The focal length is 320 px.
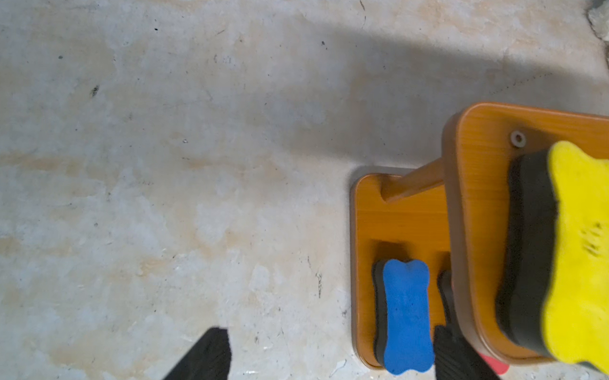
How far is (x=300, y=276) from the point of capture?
9.71 inches

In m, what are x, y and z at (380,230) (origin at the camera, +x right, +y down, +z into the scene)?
(0.061, 0.030, 0.255)

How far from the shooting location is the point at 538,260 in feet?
0.340

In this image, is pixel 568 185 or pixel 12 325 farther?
pixel 12 325

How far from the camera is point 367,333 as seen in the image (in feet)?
0.786

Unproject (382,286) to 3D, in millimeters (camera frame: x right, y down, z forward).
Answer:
(56, 64, 229)

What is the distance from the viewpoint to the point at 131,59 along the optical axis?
0.838ft

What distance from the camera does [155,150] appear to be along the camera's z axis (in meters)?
0.246

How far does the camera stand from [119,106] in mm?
248

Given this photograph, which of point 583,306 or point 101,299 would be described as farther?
point 101,299

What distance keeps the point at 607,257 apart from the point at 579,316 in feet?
0.078

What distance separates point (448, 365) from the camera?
0.276ft

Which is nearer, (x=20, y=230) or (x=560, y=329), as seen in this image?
(x=560, y=329)

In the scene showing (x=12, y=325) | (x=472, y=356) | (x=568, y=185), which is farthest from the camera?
(x=12, y=325)

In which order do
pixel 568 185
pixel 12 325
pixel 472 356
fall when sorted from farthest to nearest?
pixel 12 325
pixel 568 185
pixel 472 356

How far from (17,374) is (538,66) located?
502 mm

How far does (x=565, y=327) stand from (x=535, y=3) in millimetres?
403

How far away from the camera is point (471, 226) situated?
11.8 cm

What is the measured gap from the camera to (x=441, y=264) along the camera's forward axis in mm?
258

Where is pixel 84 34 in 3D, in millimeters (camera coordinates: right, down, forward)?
(-166, -112, 253)

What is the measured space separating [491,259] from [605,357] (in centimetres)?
4.1

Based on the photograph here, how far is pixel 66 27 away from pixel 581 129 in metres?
0.341

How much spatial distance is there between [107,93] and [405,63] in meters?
0.252
